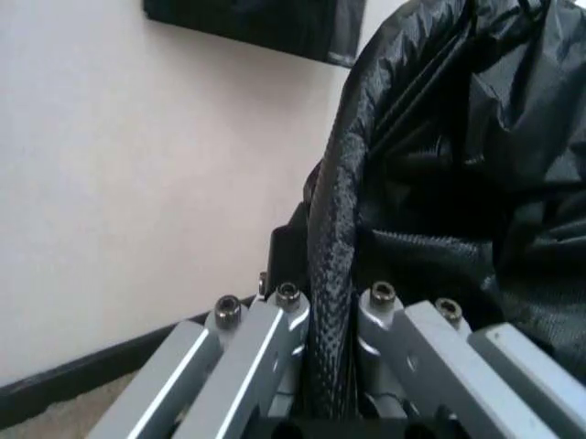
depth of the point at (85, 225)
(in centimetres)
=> Approximately 36.5 centimetres.
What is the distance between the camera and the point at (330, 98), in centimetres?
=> Approximately 52.9 centimetres.
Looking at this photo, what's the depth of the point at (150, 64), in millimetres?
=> Approximately 336 millimetres.
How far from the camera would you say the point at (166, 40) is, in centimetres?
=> Approximately 33.8 centimetres.
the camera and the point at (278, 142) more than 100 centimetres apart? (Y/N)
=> N.
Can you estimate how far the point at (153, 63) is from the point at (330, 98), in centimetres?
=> Approximately 30.0 centimetres.
